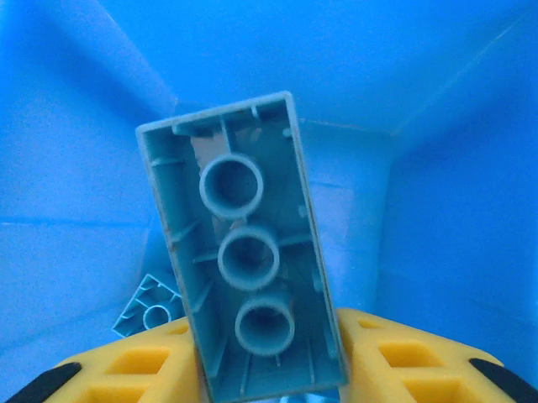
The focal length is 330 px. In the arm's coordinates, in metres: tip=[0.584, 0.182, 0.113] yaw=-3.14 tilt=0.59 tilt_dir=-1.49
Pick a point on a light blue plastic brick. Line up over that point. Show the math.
Light blue plastic brick: pixel (244, 252)
Spot straight below the gripper: (273, 326)
Gap right in the picture ≈ -0.006 m
Gap up in the picture ≈ 0.021 m
Picture right, in the arm's axes = (cos(yaw), sin(yaw)) = (cos(-3.14), sin(-3.14)) = (-1.000, -0.002)
Picture up, in the arm's axes = (-sin(yaw), cos(yaw)) = (0.002, -1.000)
Move = gap right · picture right + gap up · picture up = -0.006 · (-1.000, -0.002) + 0.021 · (0.002, -1.000) = (0.006, -0.021) m
New position = tip + move = (0.584, 0.182) + (0.006, -0.021) = (0.590, 0.161) m
Length of the move = √(0.006² + (-0.021)²) = 0.022 m
Lined up to begin with (within 0.02 m)? 0.022 ≥ 0.02, so no
